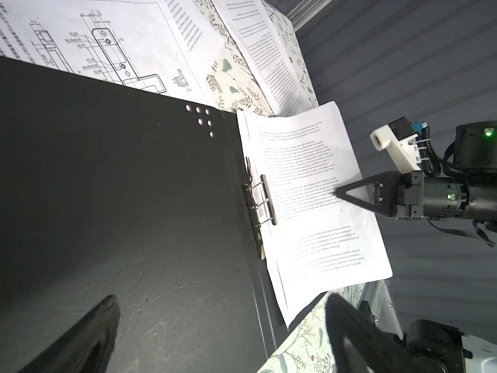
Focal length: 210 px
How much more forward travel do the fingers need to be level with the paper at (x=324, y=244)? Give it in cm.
Roughly 21.3 cm ahead of the tips.
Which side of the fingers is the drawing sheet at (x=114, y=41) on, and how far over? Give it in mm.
Probably 107 mm left.
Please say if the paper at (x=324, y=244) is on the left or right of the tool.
For the paper at (x=324, y=244), it's right.
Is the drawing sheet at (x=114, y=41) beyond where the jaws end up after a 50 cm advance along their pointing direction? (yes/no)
no
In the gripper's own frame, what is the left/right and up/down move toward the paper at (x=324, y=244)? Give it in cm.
It's 17.6 cm right and 15.2 cm down.
